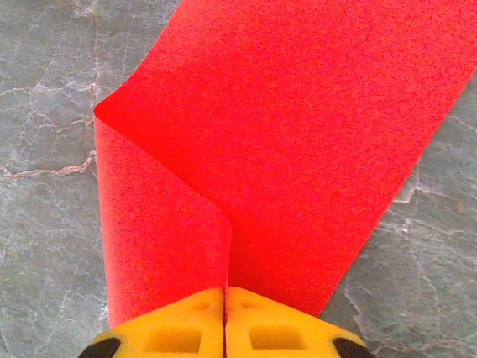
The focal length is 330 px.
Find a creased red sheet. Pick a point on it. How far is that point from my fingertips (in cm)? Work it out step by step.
Where the fingertips would meet: pixel (227, 304), depth ≈ 9.3 cm
Creased red sheet: pixel (283, 105), depth ≈ 9.9 cm
Ahead = object depth − fingertip depth = 9.9 − 9.3 = 0.6 cm
Right of the fingertips ≈ 1.7 cm
Down from the fingertips ≈ -5.8 cm
Distance = √(ahead² + right² + down²) = √(0.6² + 1.7² + (-5.8)²) = 6.1 cm
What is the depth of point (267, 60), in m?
0.10
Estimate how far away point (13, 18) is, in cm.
15.1
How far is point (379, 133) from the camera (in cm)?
9.0
